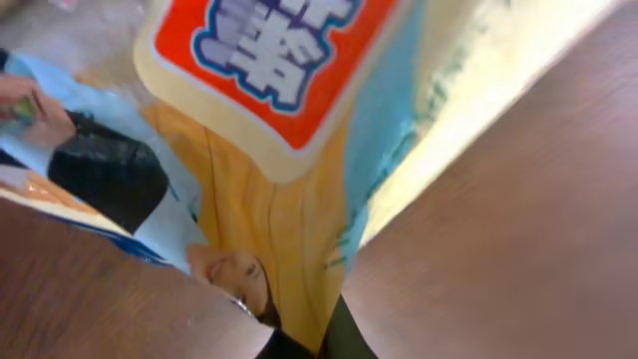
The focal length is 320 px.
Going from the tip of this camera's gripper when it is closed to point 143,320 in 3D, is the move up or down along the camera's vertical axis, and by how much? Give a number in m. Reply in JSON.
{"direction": "down", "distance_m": 0.033}

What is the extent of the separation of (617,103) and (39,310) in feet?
0.845

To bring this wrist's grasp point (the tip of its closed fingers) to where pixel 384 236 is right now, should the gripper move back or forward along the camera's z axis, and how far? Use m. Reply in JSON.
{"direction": "forward", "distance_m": 0.020}

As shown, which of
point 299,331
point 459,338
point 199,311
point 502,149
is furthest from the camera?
point 199,311

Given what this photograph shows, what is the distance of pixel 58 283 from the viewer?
158mm

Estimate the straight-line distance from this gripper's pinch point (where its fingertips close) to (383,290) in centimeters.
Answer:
3.8

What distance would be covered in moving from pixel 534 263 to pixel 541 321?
2.3 cm

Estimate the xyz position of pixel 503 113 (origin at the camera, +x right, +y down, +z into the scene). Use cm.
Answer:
(5.5, -2.0, 9.6)

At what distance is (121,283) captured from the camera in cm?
14.9

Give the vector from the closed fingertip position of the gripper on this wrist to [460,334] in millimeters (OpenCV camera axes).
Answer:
(54, 24, 26)

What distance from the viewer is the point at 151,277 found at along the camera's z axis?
144 mm

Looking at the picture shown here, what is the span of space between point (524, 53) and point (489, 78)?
0.035 feet

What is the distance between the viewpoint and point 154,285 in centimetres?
14.5

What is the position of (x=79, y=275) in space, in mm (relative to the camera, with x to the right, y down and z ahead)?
(-115, 46, 153)

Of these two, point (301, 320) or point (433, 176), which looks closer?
point (301, 320)

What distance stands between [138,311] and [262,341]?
0.063 metres

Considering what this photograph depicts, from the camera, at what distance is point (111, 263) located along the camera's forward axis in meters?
0.147

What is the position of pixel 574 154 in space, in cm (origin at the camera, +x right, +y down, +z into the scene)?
(7.6, -0.8, 9.5)

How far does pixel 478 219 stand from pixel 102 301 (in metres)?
0.172

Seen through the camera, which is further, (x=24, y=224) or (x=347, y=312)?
(x=24, y=224)

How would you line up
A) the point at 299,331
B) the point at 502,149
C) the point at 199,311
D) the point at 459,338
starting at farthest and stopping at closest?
the point at 199,311, the point at 459,338, the point at 502,149, the point at 299,331

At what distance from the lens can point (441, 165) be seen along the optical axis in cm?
10.4

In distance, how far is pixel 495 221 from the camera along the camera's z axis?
0.106 m

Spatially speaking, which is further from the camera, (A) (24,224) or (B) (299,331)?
(A) (24,224)

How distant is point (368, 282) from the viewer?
122mm

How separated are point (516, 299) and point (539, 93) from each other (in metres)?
0.070

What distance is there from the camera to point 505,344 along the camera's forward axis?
11.8cm
